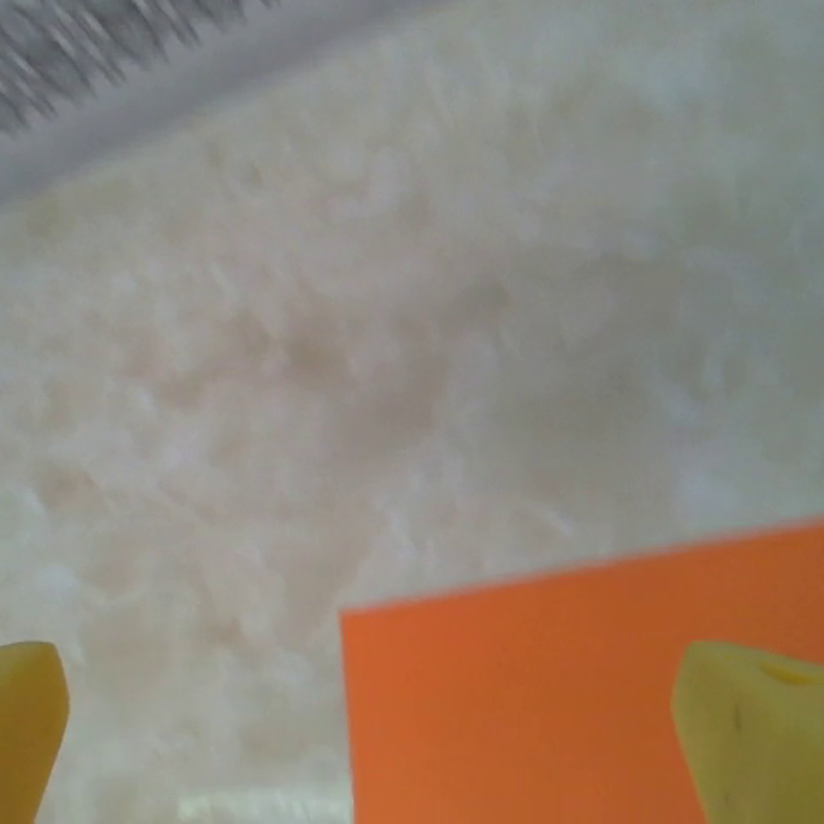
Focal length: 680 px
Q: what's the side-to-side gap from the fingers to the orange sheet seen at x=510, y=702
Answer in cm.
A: 4.9 right
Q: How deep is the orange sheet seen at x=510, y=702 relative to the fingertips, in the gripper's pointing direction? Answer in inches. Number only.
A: 3.8
